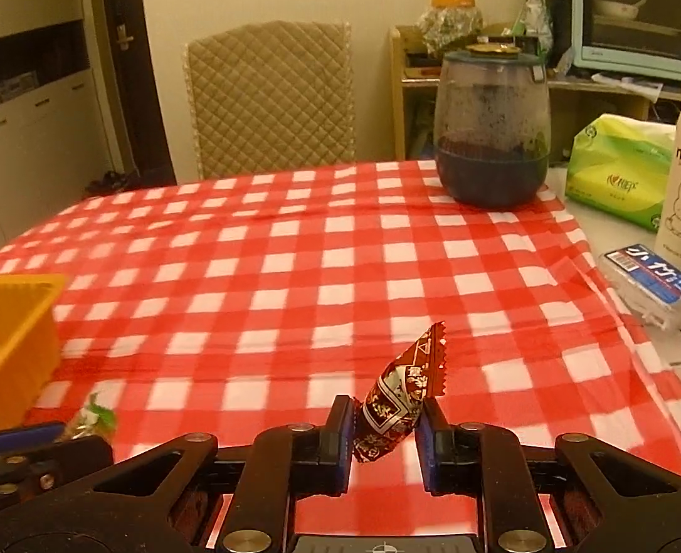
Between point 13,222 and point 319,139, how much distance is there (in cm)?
191.0

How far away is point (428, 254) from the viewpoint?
40.9 centimetres

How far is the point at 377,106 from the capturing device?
4.294 feet

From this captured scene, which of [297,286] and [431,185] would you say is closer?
[297,286]

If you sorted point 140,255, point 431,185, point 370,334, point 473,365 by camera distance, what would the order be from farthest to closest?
point 431,185, point 140,255, point 370,334, point 473,365

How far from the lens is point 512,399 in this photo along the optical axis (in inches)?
10.20

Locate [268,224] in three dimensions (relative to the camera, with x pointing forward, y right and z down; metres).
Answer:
(0.481, -0.075, -0.054)

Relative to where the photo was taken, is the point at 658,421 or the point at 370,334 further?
the point at 370,334

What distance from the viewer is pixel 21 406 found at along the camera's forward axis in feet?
0.907

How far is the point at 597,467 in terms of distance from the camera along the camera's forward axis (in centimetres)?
7.4

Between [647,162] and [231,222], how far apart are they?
17.55 inches

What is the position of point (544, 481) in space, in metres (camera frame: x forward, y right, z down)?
(0.080, 0.040, 0.041)

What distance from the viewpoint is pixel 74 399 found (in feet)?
0.974

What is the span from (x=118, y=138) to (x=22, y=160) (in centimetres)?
93.3

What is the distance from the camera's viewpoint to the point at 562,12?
0.916 metres

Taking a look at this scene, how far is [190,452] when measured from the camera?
0.084 meters

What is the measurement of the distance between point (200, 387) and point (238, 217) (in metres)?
0.250

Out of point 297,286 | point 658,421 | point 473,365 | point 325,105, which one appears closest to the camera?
point 658,421

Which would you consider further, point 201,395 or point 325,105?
point 325,105

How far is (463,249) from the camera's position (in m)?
0.410

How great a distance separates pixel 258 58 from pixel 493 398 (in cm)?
105.9

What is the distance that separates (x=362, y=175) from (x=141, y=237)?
281mm

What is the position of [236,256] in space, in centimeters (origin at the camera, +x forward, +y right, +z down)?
(44.1, -9.9, -1.9)
